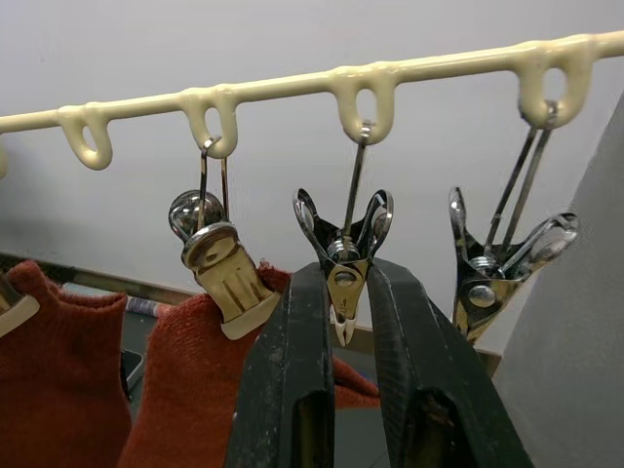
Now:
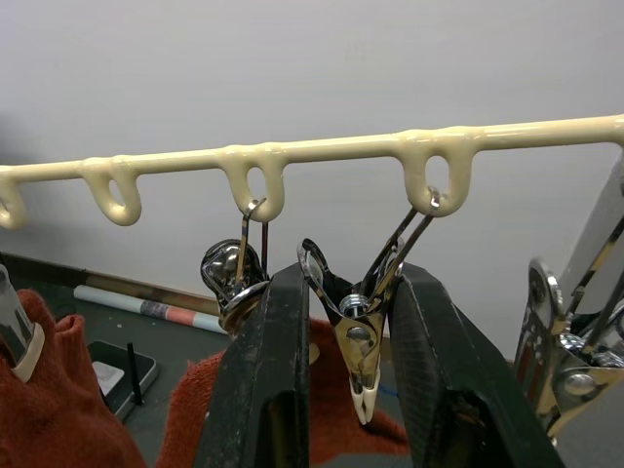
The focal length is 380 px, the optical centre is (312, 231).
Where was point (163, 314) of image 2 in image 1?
[151, 311]
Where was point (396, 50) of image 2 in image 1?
[381, 46]
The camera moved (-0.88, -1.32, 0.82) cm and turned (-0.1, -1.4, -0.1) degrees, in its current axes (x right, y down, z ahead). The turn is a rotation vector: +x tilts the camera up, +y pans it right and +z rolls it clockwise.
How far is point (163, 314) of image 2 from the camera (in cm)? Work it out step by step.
In image 1: (151, 311)
Lens distortion: small
Corrected for the turn = (151, 311) rotated by (0.1, 1.4, 0.1) degrees = (162, 309)
Parallax in y = 309 - 314 = -5 px, too small to triangulate
Estimated depth ~ 112.9 cm
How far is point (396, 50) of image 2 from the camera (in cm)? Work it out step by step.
In image 1: (381, 46)
Lens distortion: small
Corrected for the turn = (381, 46) rotated by (0.1, 1.4, 0.1) degrees = (391, 44)
Parallax in y = 44 - 50 = -6 px, too small to triangulate
Estimated depth ~ 70.2 cm
